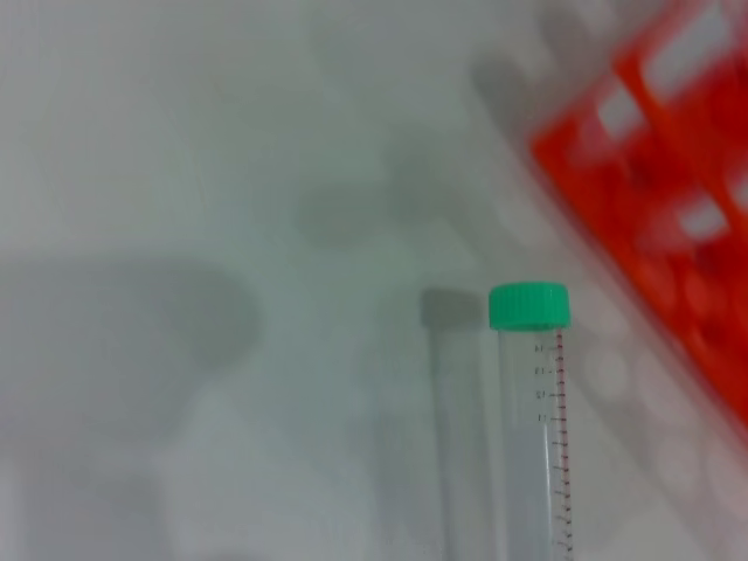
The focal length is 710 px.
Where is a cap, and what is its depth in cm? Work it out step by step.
Location: (523, 306)
Edges: (490, 307), (569, 307)
Size in pixels = 569 - 490 = 79 px
Real size ≈ 2.0 cm
Depth = focal length · real size / size in pixels = 710 · 2.0 / 79 = 18.0 cm
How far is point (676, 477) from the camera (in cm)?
22.2
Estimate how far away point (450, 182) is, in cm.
22.3
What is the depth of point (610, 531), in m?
0.21
